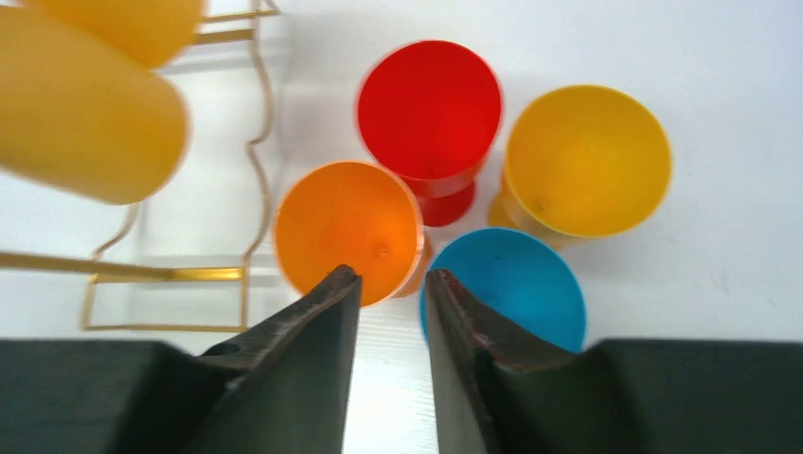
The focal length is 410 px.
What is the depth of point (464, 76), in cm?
24.3
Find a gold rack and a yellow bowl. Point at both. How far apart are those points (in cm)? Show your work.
Gold rack: pixel (107, 273), depth ≈ 29.1 cm
Yellow bowl: pixel (586, 172), depth ≈ 27.7 cm
Difference in the image plane ≈ 34.5 cm
Depth difference = 29.1 − 27.7 = 1.4 cm
Distance = √(difference in the image plane² + depth difference²) = √(34.5² + 1.4²) = 34.5 cm
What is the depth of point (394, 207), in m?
0.29
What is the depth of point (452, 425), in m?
0.10
